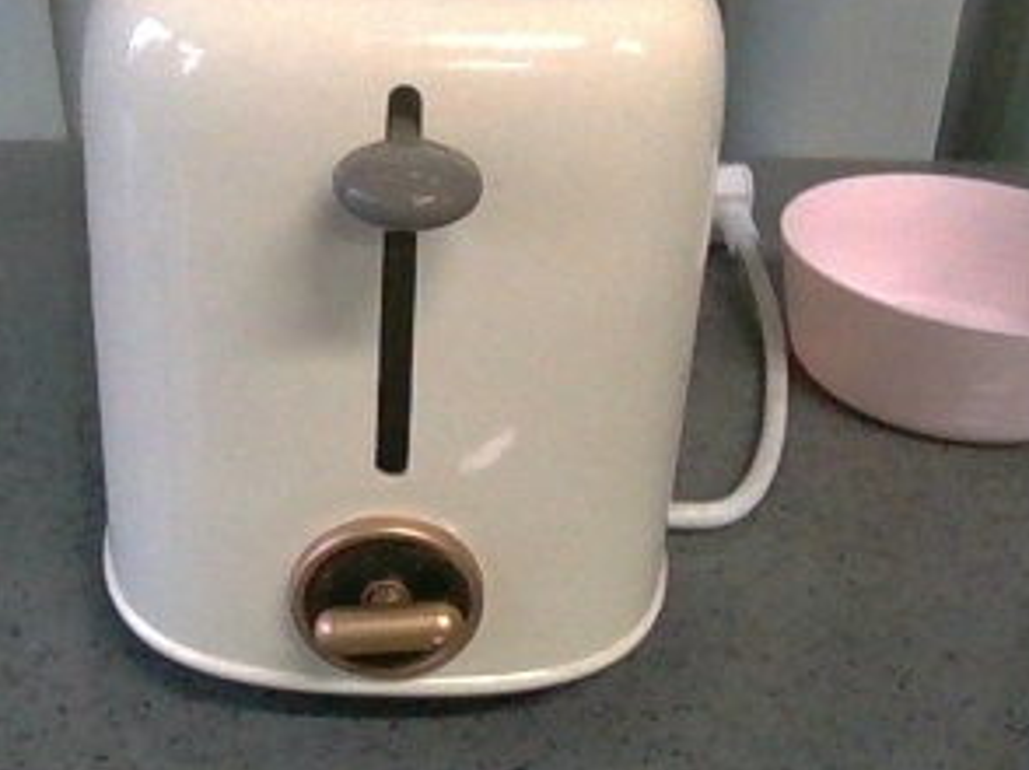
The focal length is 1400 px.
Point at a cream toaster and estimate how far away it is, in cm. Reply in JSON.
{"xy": [397, 166], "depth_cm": 21.7}
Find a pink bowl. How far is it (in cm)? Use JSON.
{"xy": [911, 337], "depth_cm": 39.3}
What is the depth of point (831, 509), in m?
0.38
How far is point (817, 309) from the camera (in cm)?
41.6
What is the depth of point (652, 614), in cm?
30.7
